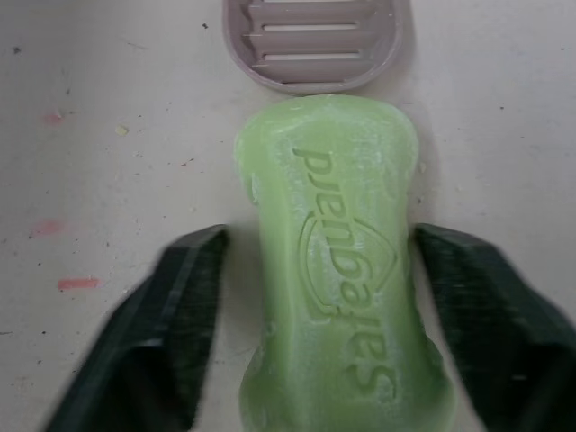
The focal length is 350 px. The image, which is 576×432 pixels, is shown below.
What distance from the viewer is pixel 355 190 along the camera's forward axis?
3.31 inches

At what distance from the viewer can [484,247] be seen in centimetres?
7.6

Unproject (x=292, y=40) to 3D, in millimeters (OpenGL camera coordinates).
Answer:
(1, 58, -116)

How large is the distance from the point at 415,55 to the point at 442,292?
8.3 cm

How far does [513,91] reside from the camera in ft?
0.394

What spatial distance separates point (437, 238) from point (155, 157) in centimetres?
8.5

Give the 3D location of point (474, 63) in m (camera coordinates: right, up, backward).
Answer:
(0.065, 0.054, -0.122)

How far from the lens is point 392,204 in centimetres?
8.6

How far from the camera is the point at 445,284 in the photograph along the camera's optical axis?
0.272 feet

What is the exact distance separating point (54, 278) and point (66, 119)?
5.0cm

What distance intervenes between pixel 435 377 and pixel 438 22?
0.118 metres

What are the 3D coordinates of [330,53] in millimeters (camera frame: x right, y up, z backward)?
(14, 53, -115)

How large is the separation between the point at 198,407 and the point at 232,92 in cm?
9.1

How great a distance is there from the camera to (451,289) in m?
0.080

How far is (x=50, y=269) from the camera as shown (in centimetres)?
10.1

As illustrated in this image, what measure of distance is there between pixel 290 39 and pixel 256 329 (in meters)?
0.093

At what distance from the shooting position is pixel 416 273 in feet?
0.327

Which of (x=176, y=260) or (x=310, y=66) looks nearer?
(x=176, y=260)

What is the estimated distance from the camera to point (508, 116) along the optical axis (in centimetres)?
11.8

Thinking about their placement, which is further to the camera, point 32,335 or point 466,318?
point 32,335

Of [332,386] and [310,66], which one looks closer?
[332,386]
